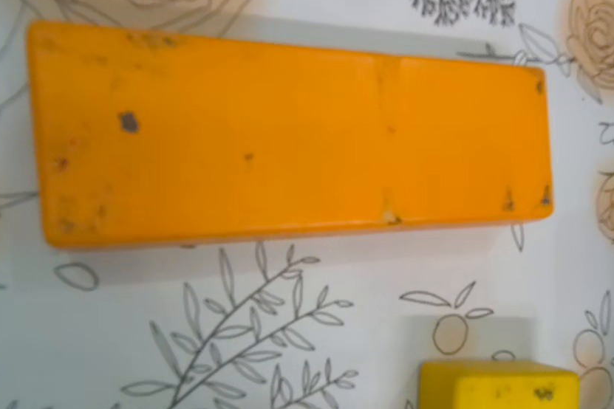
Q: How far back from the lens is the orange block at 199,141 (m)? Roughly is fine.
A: Looks like 0.07 m.
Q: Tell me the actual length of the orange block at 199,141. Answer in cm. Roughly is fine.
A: Probably 9 cm.
